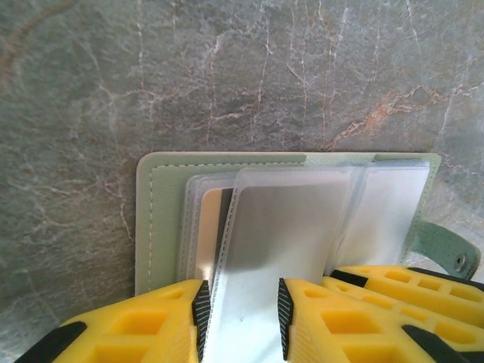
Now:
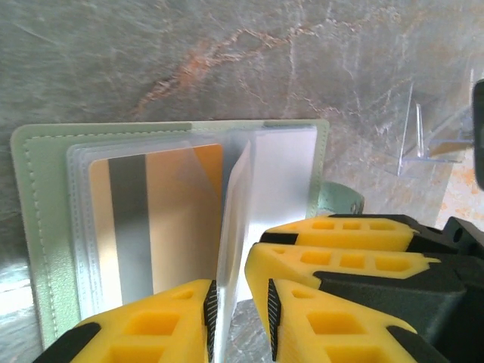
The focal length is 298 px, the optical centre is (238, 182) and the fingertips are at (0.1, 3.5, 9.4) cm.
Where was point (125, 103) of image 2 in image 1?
[327, 137]
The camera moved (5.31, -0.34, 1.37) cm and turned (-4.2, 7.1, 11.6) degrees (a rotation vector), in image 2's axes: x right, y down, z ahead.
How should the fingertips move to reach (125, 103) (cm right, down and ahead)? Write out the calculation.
Same point in image 1: (327, 137)
Lens distortion: small
Without the rotation = (327, 137) rotated by (4.2, -7.1, -11.6) degrees = (277, 103)
Disparity in x = 277 - 125 = 152 px
Pixels from centre = 277 - 238 = 39 px
Depth = (focal length * move right - pixels from centre * move ahead) / disparity = (298 * 5.31 - 39 * 1.37) / 152 = (1582.38 - 53.43) / 152 = 1528.95 / 152 = 10.1 cm
Right of the camera = (x - centre x) * depth / focal length = (125 - 238) * 10.1 / 298 = -3.8 cm
Down from the camera = (y - centre y) * depth / focal length = (103 - 182) * 10.1 / 298 = -2.7 cm
Offset = (right, down, depth) - fingertips = (-3.8, -2.7, 10.1) - (0.1, 3.5, 9.4) = (-3.9, -6.2, 0.7) cm
If I closed now, would that point be between the fingertips? no
